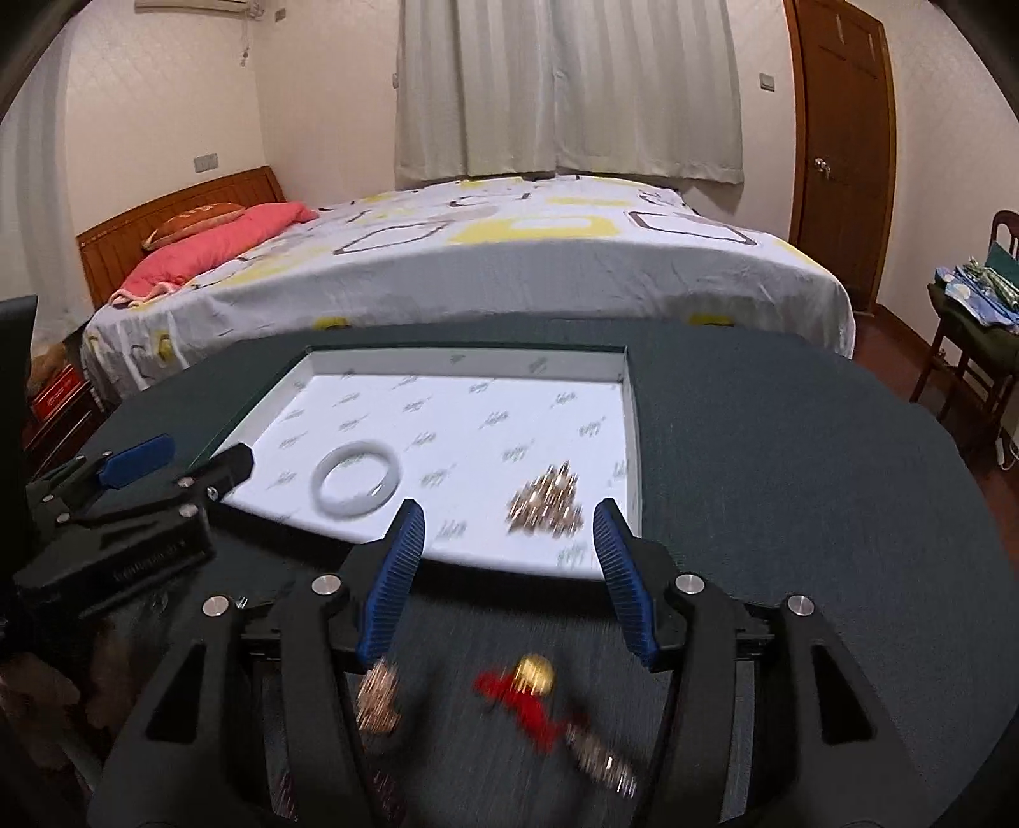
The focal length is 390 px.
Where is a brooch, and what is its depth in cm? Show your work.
Pixel: (546, 500)
Endpoints: (507, 505), (575, 497)
Apparent size = √((575 - 507)² + (505 - 497)²) = 68 px
Real size ≈ 4.2 cm
Depth = focal length · real size / apparent size = 390 · 4.2 / 68 = 24.1 cm
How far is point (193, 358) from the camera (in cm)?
65.6
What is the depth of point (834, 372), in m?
0.339
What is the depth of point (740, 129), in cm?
124.1
